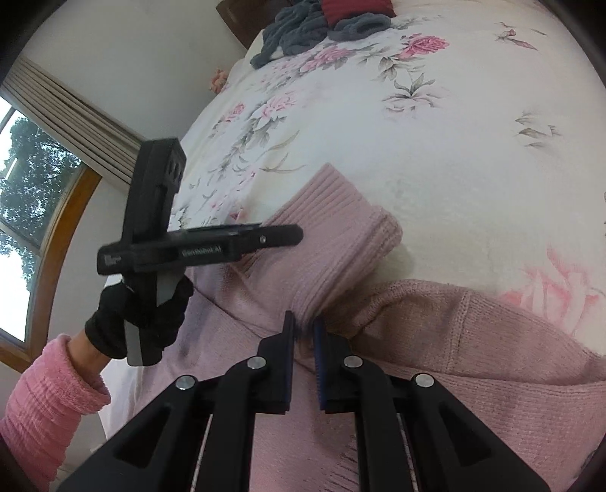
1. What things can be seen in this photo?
A pink knit garment, a floral bedspread, a gloved hand holding a black gripper device, black gripper jaws, a window with a curtain or blind, and some grey and red fabric.
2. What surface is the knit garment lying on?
A bed with a floral cover
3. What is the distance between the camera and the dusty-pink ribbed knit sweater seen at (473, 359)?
The camera's distance to the dusty-pink ribbed knit sweater seen at (473, 359) comes out to 8.9 cm.
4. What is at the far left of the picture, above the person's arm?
A wood-framed window
